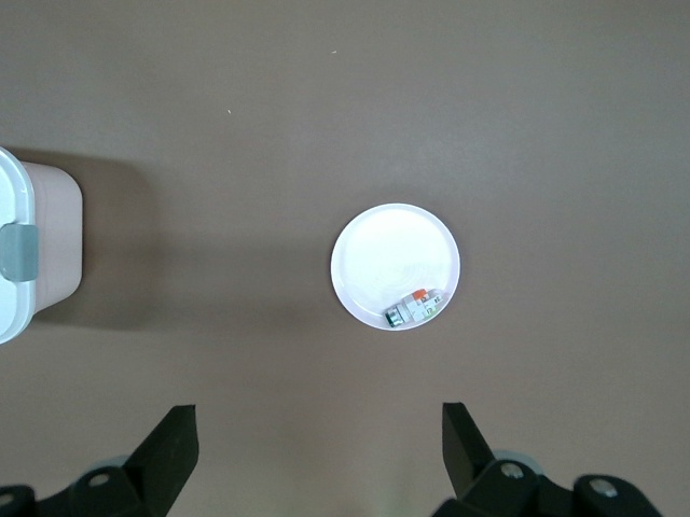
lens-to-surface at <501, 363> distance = 0.633 m
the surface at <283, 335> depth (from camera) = 0.635 m
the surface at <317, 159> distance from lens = 0.593 m
